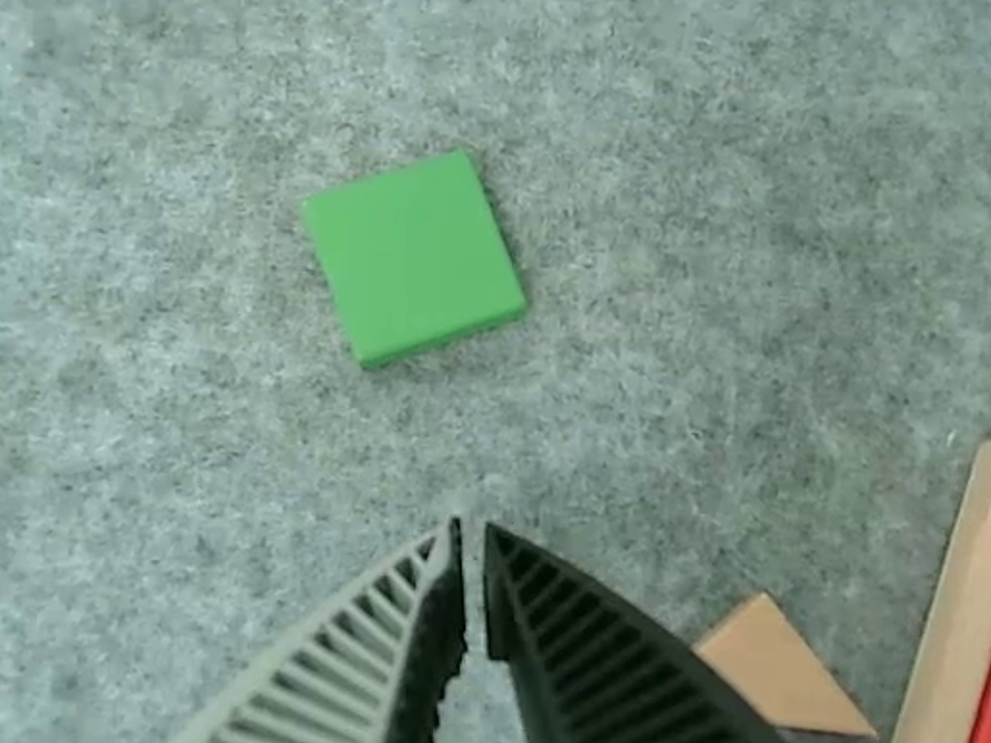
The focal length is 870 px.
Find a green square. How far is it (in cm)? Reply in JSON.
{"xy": [414, 256], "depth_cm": 17.3}
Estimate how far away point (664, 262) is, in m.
0.183
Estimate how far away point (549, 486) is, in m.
0.174
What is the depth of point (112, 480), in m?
0.170
